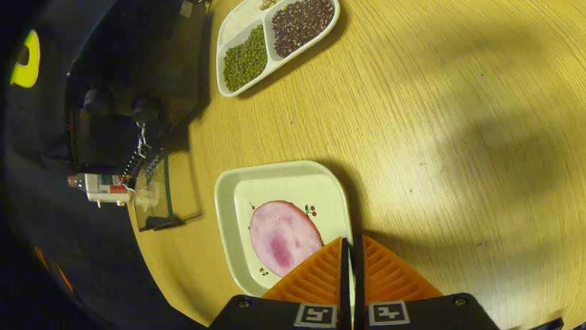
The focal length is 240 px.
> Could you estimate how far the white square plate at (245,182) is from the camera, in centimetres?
21.9 cm
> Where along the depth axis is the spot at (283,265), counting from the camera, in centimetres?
18.5 cm
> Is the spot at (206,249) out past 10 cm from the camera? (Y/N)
Y
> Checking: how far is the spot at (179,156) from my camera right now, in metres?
0.341 m
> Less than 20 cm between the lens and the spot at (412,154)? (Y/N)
Y
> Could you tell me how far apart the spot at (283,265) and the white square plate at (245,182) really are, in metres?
0.092 m
